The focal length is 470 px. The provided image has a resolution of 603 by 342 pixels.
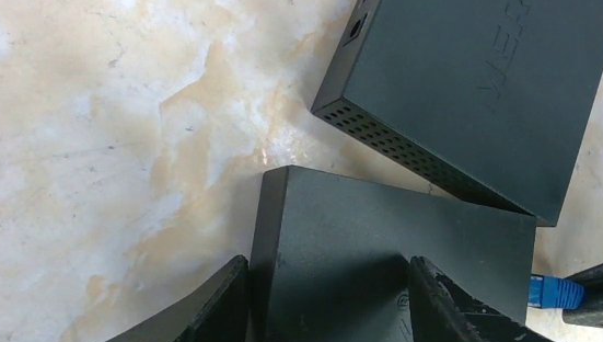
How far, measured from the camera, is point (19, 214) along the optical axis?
133 millimetres

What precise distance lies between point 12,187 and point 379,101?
0.108 metres

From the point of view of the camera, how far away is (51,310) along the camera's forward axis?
0.439 ft

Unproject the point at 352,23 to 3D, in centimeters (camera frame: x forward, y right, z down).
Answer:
(16.8, 1.8, -5.1)

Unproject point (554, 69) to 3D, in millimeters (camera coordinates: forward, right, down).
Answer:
(178, 97, -39)

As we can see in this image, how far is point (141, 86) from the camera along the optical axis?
0.148 metres

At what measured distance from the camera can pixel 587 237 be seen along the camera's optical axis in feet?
0.700

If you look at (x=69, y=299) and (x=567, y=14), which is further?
(x=567, y=14)

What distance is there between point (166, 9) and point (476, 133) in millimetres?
109

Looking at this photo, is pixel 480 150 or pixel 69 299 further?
pixel 480 150

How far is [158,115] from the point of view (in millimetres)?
149

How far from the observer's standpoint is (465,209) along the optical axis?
0.156 metres

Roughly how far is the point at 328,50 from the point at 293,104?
0.024m

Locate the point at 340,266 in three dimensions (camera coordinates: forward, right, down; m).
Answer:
(0.141, 0.012, 0.029)

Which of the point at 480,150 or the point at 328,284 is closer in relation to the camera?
the point at 328,284

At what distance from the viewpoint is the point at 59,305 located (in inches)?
5.29

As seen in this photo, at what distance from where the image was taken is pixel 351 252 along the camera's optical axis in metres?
0.143

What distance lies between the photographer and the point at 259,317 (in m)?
0.136

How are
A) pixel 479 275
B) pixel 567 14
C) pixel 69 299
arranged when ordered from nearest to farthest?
pixel 69 299 → pixel 479 275 → pixel 567 14

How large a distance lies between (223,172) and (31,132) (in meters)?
0.054

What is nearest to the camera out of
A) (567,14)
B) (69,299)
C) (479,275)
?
(69,299)

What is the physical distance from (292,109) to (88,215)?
0.237 feet
